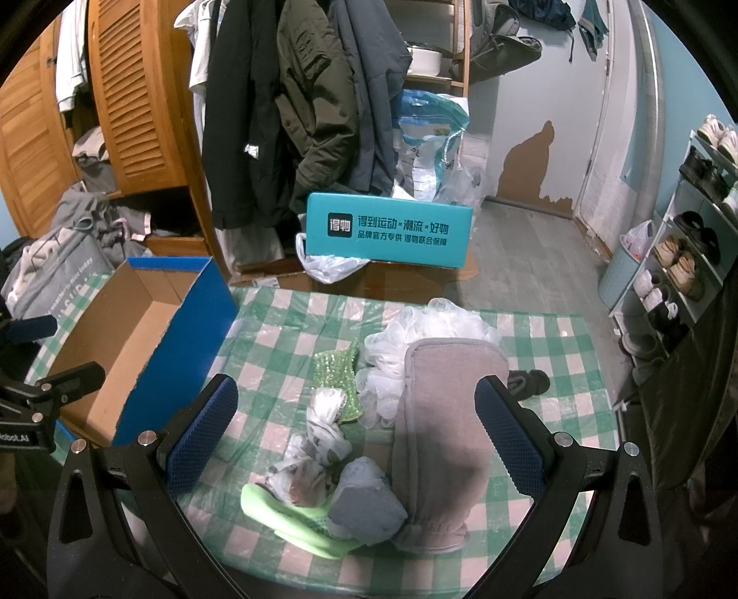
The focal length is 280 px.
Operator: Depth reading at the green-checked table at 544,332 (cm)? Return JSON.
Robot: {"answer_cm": 38.3}
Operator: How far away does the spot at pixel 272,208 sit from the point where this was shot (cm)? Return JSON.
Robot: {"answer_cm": 63.6}
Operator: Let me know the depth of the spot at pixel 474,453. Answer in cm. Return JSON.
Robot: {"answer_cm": 20.6}
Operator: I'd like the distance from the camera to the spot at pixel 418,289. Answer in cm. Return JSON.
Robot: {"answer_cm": 67.2}
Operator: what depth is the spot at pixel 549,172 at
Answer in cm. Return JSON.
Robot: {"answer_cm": 126.4}
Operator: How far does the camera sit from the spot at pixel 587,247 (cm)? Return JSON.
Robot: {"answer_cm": 121.0}
